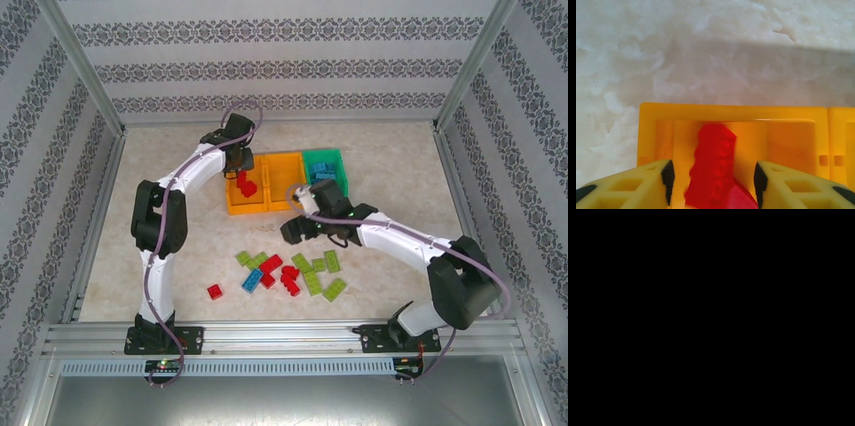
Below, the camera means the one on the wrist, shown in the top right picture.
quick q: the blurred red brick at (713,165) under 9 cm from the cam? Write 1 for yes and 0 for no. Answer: 0
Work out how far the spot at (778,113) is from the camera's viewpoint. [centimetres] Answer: 10.9 cm
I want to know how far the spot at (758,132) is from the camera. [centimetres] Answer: 18.0 cm
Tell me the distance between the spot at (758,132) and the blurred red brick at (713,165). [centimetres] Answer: 7.3 cm
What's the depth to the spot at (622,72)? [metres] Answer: 0.178 m
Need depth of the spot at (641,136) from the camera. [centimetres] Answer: 10.0 cm
